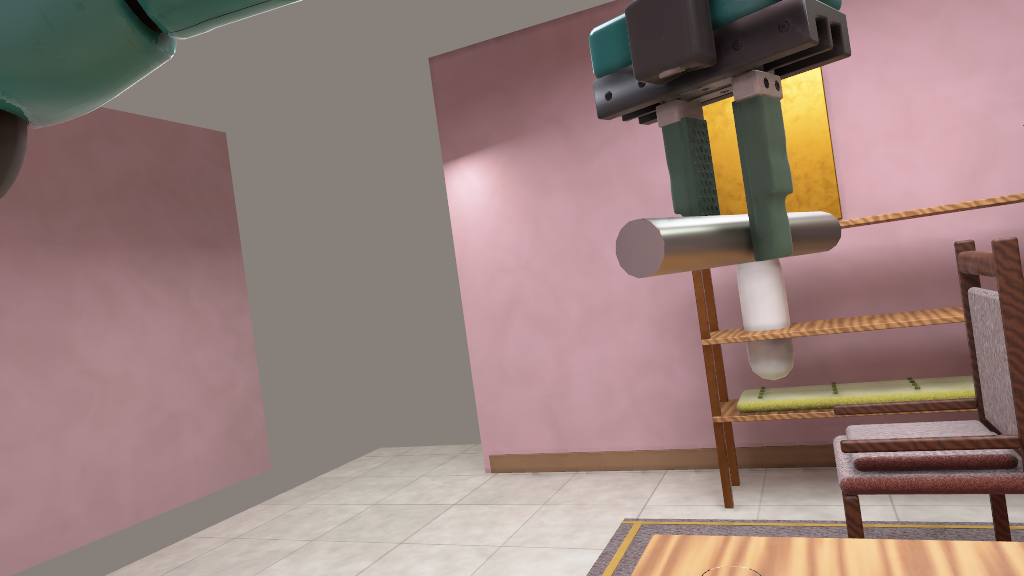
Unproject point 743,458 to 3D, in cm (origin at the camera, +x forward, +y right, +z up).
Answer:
(408.4, 140.6, -103.6)

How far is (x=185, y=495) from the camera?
511.7cm

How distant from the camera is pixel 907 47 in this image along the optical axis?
3645mm

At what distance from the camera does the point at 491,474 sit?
4746 millimetres

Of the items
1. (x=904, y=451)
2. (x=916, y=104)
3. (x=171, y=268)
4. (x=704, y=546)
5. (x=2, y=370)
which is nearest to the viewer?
(x=704, y=546)

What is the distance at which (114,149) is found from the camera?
4.946 m

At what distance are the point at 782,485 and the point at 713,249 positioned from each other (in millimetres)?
3848

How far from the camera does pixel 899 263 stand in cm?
371.1

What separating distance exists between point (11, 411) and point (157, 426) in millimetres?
1014

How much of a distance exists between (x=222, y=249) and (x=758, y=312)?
14.439 ft

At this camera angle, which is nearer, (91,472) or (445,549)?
(445,549)

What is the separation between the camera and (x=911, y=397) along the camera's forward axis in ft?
10.236

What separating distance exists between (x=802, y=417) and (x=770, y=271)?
74.9cm

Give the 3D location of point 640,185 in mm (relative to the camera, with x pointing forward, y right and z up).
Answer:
(4259, 814, 649)

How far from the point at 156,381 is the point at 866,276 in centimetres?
486.8

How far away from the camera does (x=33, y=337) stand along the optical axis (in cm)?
426.8

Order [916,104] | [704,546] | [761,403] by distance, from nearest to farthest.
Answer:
1. [704,546]
2. [761,403]
3. [916,104]

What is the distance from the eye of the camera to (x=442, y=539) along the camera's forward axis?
3588mm

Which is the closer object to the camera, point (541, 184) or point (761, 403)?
point (761, 403)

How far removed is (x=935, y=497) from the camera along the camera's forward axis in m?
3.235

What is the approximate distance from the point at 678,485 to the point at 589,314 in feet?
3.920

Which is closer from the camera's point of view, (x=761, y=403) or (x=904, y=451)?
(x=904, y=451)

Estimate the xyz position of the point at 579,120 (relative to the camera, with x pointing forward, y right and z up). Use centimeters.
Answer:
(439.7, 44.1, 109.6)
